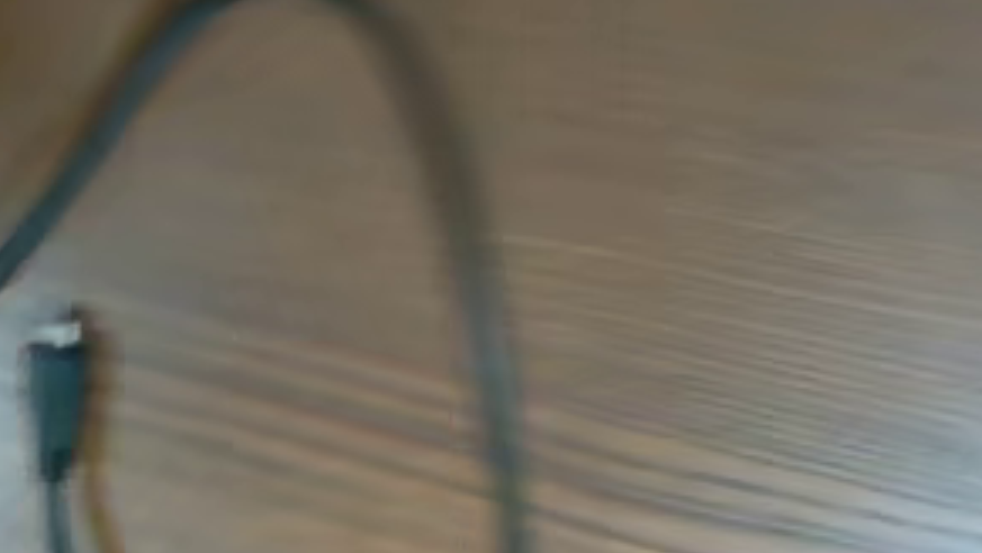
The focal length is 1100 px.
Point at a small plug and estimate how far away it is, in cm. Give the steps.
Location: (62, 338)
Edge pixels: (59, 318), (59, 480)
Span in the image = 480 - 318 = 162 px
Physical span ≈ 4.7 cm
Distance from the camera = focal length × physical span / span in the image = 1100 × 4.7 / 162 = 31.9 cm
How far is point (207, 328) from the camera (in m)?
0.284
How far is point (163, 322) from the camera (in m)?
0.288
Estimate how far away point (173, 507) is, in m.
0.302
